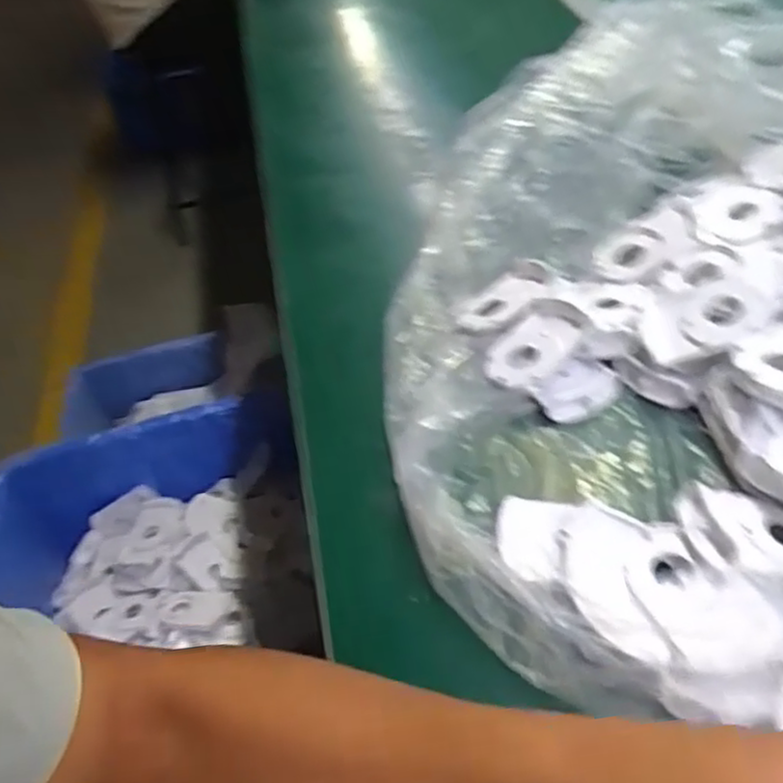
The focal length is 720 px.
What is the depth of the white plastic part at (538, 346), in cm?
52.5
